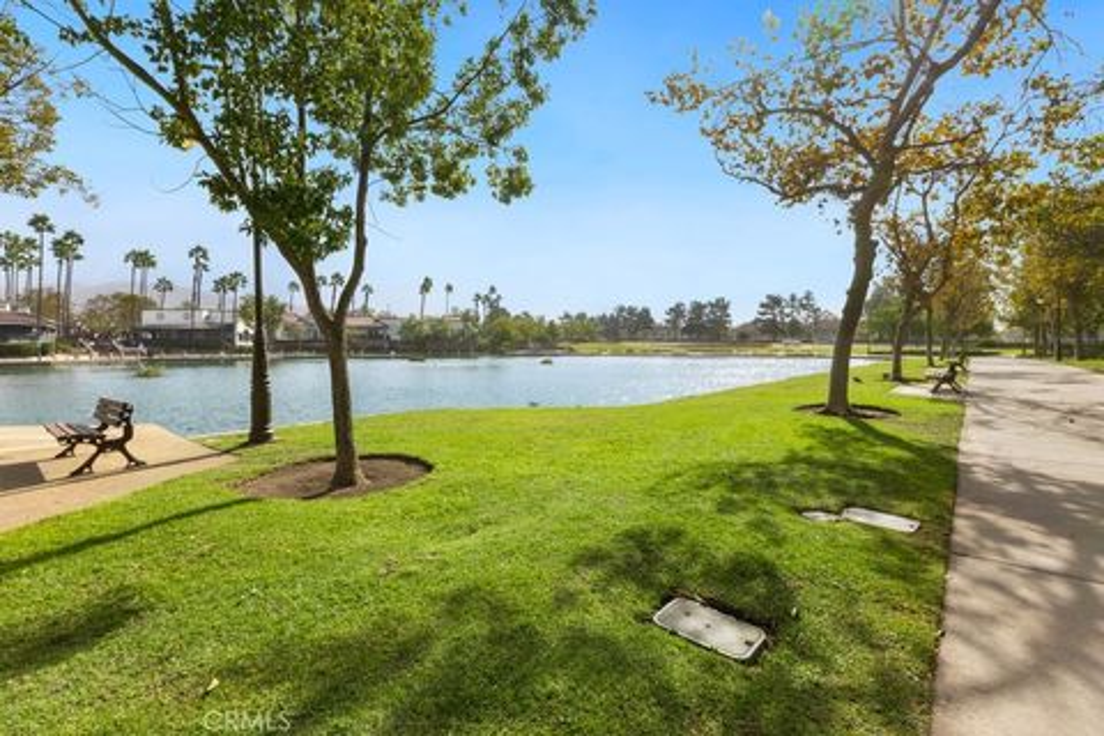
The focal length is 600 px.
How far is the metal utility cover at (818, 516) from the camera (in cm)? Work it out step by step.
Edges: (800, 514), (842, 517)
Physical span ≈ 42.7 cm
Apparent span = √((842 - 800)² + (517 - 514)²) = 42 px
Depth = focal length · physical span / apparent span = 600 · 42.7 / 42 = 610.0 cm
